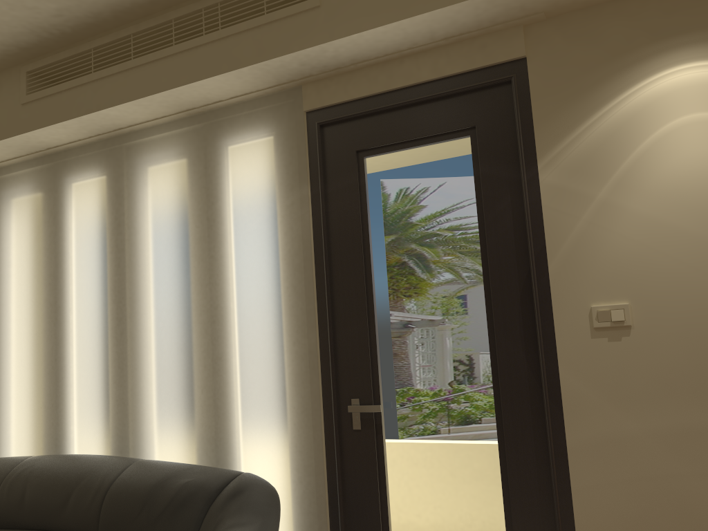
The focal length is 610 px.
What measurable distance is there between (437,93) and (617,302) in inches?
43.6

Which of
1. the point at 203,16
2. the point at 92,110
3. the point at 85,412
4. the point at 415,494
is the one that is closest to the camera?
the point at 415,494

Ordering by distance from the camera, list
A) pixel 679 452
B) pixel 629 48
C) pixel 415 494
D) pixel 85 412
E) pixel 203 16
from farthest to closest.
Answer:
pixel 85 412
pixel 203 16
pixel 415 494
pixel 629 48
pixel 679 452

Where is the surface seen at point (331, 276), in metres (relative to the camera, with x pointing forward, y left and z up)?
(2.76, 0.10, -0.05)

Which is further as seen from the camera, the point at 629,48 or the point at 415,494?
the point at 415,494

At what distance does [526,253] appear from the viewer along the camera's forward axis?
2.39 meters

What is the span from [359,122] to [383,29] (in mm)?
460

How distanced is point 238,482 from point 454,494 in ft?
2.91

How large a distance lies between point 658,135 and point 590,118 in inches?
9.7

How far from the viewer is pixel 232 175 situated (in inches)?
118

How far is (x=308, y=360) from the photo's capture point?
2.73m

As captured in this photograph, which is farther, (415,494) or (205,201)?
(205,201)

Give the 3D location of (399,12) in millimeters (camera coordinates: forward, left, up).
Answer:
(2357, -177, 971)

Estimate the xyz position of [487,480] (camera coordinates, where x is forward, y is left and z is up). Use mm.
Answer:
(2422, -526, -848)

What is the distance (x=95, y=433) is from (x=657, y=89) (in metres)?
3.08

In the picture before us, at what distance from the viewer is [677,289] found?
214 centimetres

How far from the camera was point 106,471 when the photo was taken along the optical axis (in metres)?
2.77

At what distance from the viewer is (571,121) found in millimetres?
2338

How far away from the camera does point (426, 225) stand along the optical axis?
2.62 meters

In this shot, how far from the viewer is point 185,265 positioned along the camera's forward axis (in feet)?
10.1

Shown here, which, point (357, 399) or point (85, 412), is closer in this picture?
point (357, 399)

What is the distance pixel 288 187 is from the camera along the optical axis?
285cm

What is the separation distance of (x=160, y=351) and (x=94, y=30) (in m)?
1.63
